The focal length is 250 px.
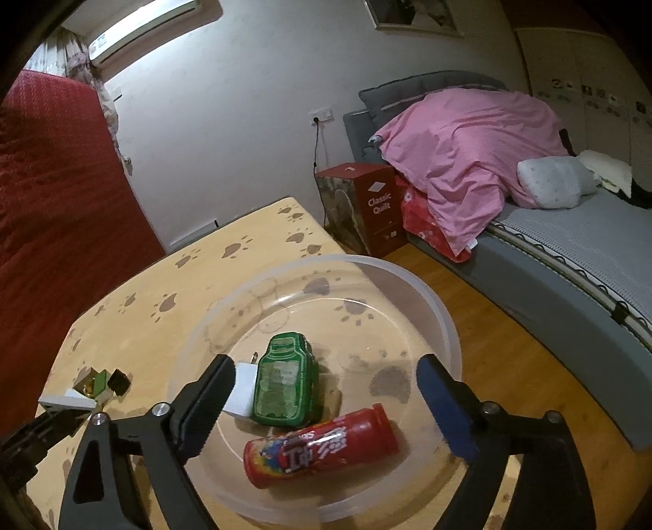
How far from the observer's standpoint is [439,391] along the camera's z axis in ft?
0.276

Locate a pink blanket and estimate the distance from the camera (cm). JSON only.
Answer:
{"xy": [469, 147], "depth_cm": 78.5}

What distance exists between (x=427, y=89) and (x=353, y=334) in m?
1.978

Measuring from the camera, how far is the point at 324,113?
146.0 centimetres

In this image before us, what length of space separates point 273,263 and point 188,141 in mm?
1566

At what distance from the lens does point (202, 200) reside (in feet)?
4.973

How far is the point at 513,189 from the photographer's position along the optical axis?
78.5 centimetres

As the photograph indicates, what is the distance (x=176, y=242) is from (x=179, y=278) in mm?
1482

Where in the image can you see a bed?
[570, 253]

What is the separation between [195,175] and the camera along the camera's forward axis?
141.0 cm

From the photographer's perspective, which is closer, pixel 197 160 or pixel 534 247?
pixel 534 247

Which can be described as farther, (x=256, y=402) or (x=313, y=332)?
(x=313, y=332)

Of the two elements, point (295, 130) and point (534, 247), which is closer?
point (534, 247)

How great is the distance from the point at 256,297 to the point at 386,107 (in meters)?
1.655

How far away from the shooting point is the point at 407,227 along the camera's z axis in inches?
55.95

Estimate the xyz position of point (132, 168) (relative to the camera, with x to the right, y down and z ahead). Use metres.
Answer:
(-1.337, -0.817, 1.193)

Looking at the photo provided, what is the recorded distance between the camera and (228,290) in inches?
12.59

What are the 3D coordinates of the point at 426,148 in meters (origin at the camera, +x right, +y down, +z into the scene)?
(0.473, -0.665, 1.006)

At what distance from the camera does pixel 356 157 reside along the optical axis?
5.425 ft
